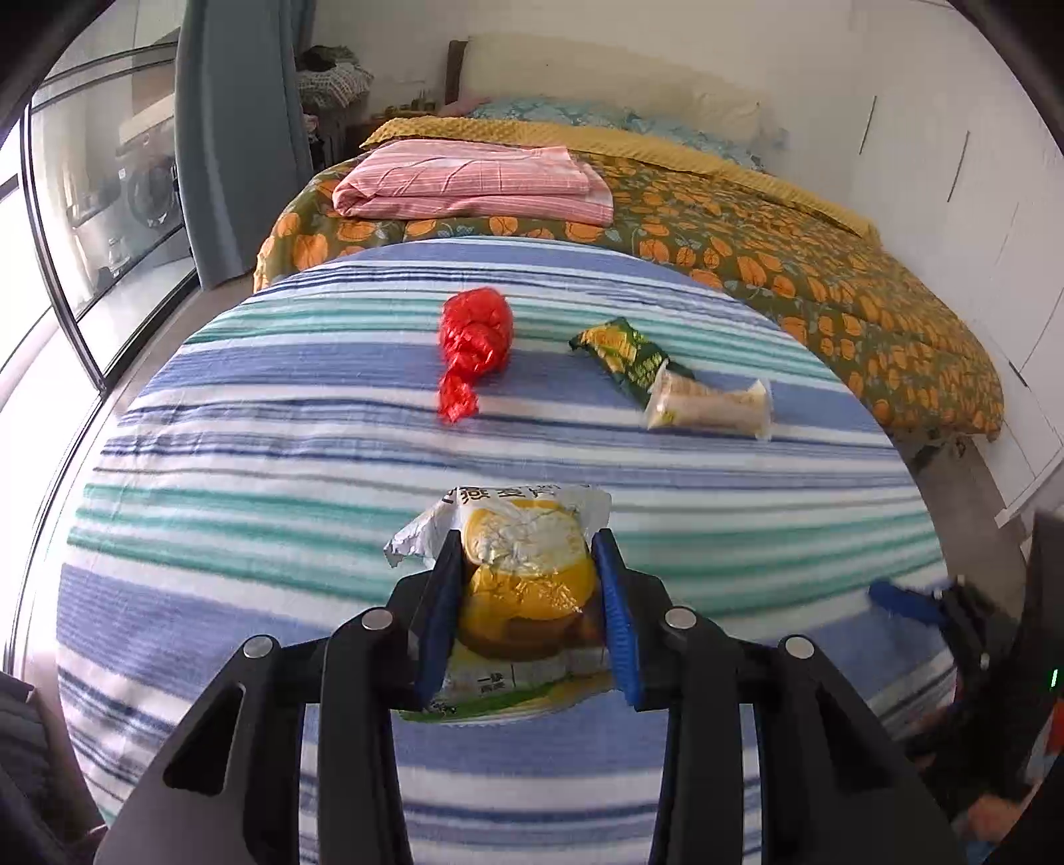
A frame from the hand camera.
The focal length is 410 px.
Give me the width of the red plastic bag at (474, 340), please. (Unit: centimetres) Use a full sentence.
The breadth of the red plastic bag at (474, 340) is about 4.3 cm.
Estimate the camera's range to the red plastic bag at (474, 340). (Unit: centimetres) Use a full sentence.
The red plastic bag at (474, 340) appears at a camera distance of 23.6 cm.
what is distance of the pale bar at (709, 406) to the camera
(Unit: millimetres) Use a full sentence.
The estimated depth of the pale bar at (709, 406) from the camera is 237 mm.
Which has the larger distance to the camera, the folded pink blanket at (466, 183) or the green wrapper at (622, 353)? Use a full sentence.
Between the green wrapper at (622, 353) and the folded pink blanket at (466, 183), the one that lies farther from the camera is the folded pink blanket.
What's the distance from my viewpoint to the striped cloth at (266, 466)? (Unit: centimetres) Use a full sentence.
From the lens, the striped cloth at (266, 466) is about 19.5 cm away.
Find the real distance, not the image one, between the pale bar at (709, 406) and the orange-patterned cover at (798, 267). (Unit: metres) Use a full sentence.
The actual distance between the pale bar at (709, 406) and the orange-patterned cover at (798, 267) is close to 0.487 m.
